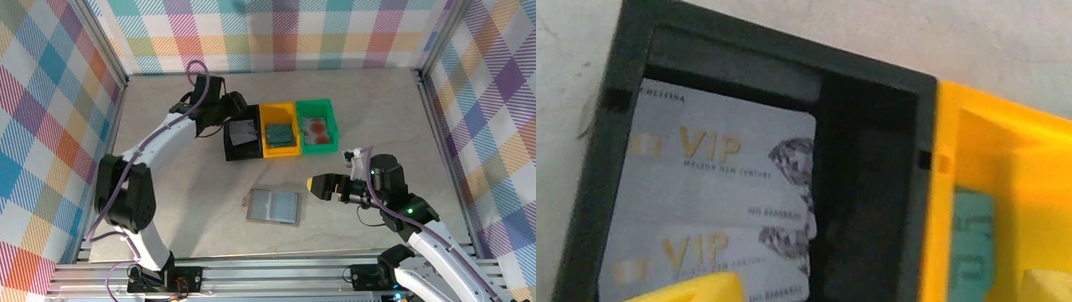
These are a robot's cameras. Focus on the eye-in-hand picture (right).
**Question:** Along the approach axis only, how far from the fingertips to the black tray at 872,167?
A) 0.117 metres
B) 0.056 metres
**Answer:** A

**Question:** Side offset from my fingertips to the black tray at 872,167?
**Answer:** left 0.003 metres

